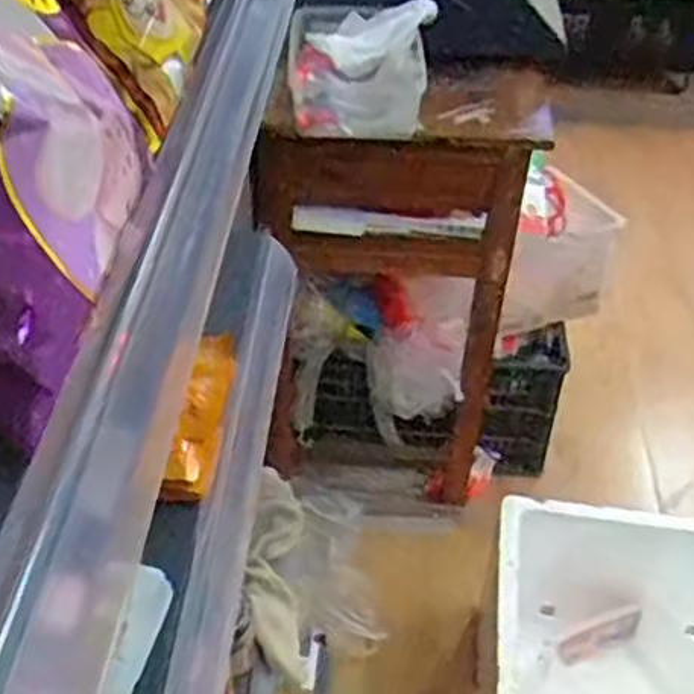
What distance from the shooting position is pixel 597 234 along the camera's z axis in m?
1.621

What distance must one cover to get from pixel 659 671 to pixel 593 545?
0.234 m

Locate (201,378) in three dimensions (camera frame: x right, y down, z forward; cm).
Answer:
(-10.7, 2.4, 67.8)

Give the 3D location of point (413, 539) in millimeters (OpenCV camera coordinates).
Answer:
(124, 360, 1728)

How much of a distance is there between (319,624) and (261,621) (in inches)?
14.12

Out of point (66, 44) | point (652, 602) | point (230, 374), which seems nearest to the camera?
point (66, 44)

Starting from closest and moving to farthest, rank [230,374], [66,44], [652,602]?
[66,44]
[230,374]
[652,602]

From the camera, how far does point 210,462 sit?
2.145ft

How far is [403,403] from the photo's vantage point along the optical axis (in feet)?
5.277

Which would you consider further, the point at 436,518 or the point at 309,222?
the point at 436,518

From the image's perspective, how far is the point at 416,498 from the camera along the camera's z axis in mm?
1746

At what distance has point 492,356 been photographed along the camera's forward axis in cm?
166.2

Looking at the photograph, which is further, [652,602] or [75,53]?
[652,602]

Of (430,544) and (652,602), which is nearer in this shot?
(652,602)

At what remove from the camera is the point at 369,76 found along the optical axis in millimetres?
1195

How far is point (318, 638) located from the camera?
4.239 ft

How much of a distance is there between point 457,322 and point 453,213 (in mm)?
236

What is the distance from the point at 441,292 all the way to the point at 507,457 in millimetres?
466

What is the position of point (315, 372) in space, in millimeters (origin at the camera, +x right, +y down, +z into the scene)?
(-55, 45, 1603)

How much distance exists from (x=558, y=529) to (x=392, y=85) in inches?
27.43

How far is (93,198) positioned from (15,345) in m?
0.059

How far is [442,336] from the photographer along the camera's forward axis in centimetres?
153.8

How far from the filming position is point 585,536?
4.674 ft
